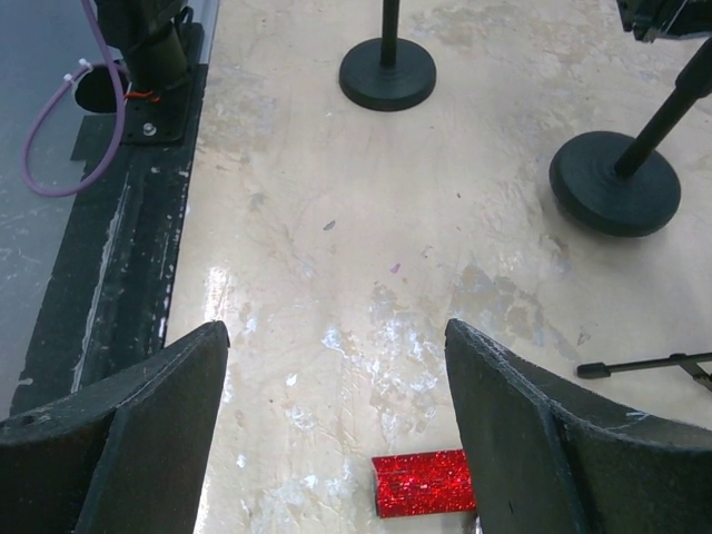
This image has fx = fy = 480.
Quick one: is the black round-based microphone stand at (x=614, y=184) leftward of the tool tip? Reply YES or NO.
NO
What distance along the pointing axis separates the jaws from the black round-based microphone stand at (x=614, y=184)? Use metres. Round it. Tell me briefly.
About 0.26 m along the axis.
